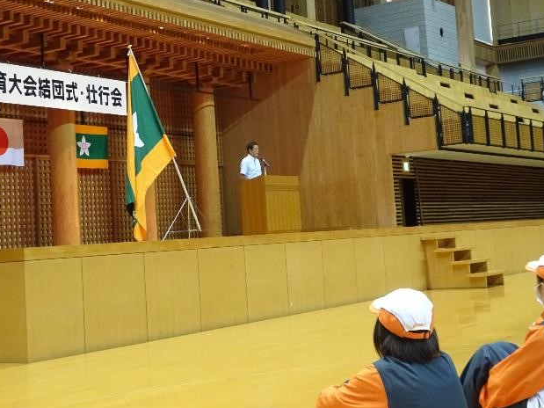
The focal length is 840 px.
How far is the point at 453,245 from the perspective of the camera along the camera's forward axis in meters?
13.1

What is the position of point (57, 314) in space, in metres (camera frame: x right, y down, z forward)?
(-1.86, 0.96, 7.46)

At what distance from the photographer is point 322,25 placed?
21.0m

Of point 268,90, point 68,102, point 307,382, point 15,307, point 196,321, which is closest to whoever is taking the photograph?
point 307,382

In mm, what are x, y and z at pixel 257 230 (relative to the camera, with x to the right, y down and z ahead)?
(-194, 372, 11783)

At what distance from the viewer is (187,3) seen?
11.7 meters

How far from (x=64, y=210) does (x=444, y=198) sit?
27.3 ft

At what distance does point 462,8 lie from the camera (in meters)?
25.3

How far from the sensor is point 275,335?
8.03m

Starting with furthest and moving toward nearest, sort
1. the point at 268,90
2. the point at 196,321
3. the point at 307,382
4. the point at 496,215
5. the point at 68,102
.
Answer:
the point at 496,215 → the point at 268,90 → the point at 68,102 → the point at 196,321 → the point at 307,382

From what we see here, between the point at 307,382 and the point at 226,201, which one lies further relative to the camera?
the point at 226,201

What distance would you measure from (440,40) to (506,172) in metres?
5.31

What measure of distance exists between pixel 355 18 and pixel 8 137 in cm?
1377

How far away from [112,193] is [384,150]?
4.66 metres

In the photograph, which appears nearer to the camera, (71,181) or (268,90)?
(71,181)

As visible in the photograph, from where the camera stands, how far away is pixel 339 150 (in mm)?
15037

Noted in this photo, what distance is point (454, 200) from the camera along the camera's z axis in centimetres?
1763

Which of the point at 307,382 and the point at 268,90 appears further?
the point at 268,90

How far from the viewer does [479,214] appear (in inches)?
730

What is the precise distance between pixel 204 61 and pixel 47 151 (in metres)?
2.89

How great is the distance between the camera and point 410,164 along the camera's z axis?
52.2 ft

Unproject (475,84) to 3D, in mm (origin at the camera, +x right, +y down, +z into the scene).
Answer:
(5335, -3116, 21824)

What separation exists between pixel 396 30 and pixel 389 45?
2.03m
